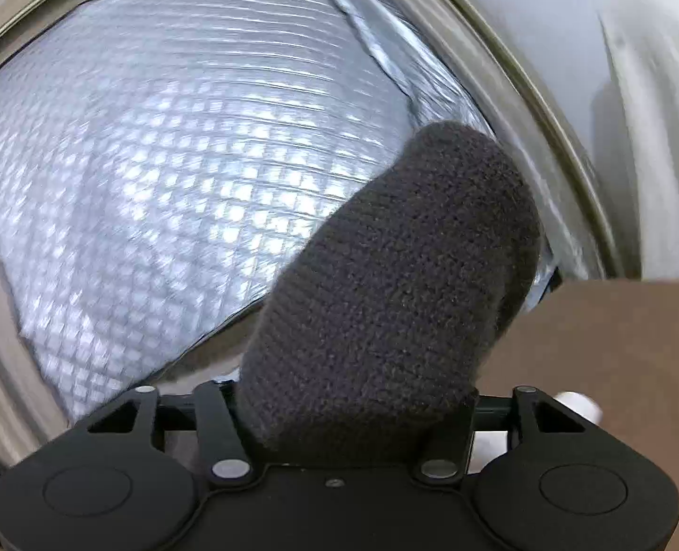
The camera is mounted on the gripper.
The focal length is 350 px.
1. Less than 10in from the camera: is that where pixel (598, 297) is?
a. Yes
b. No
b
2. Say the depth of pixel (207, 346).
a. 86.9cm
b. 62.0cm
a
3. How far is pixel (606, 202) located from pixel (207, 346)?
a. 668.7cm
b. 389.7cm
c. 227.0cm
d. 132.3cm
d
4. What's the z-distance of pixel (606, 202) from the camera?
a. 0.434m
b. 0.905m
b
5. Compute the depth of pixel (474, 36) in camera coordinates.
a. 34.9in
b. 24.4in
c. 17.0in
a
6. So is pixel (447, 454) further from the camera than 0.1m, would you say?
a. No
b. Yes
a
